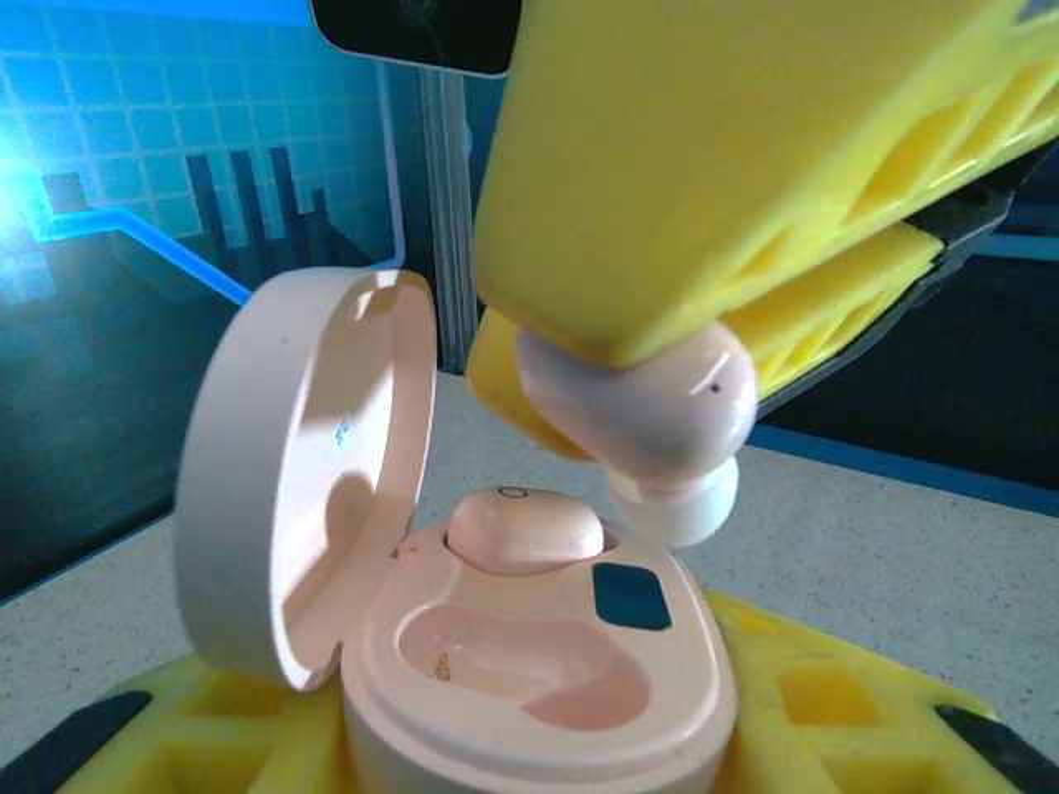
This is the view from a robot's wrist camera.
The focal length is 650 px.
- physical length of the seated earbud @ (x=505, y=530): 2.1 cm
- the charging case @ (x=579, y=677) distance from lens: 6.2 cm
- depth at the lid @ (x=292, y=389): 4.6 cm
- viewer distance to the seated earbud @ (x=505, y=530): 8.0 cm
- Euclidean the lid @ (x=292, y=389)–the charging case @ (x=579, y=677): 3.8 cm
